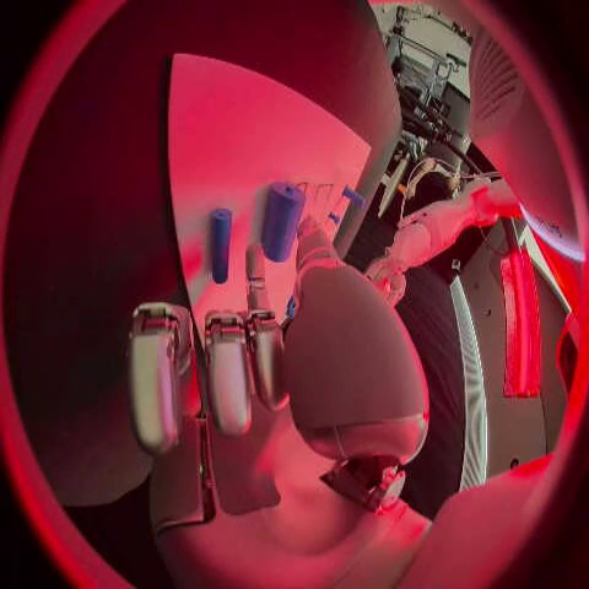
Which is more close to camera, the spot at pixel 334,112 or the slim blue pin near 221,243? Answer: slim blue pin near 221,243
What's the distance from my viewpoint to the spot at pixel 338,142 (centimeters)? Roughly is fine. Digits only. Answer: 18
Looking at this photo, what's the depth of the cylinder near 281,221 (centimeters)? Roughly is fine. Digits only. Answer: 14
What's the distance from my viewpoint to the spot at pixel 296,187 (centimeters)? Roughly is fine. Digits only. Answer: 14
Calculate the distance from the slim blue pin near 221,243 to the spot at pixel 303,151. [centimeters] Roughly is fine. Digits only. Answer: 11
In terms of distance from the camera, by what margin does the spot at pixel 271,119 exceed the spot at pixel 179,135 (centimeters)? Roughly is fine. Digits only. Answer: 4
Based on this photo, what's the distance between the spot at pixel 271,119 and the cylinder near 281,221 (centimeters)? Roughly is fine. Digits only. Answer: 7
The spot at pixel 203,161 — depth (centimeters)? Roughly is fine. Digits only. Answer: 8
